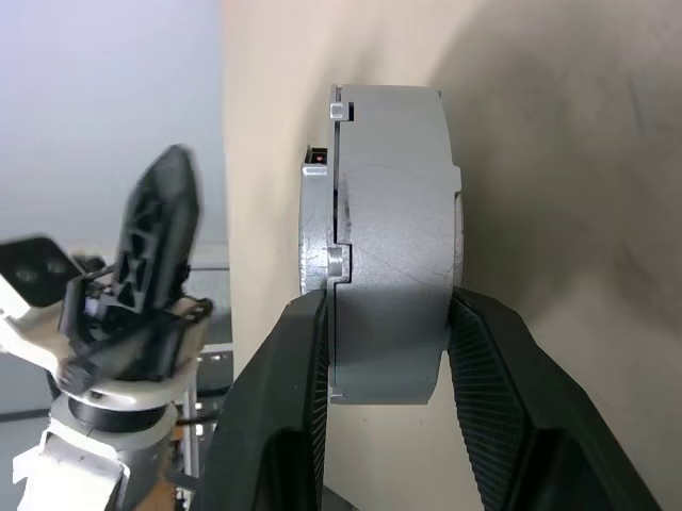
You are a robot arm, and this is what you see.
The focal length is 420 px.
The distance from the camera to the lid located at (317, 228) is 9 centimetres.
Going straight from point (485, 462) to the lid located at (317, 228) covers 6 centimetres.
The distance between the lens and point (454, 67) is 15 centimetres.
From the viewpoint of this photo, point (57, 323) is 19 centimetres away.
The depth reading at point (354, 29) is 21 centimetres.
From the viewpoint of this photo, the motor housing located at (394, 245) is 9 centimetres away.
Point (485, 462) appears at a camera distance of 7 centimetres.
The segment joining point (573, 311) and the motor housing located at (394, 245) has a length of 5 centimetres.
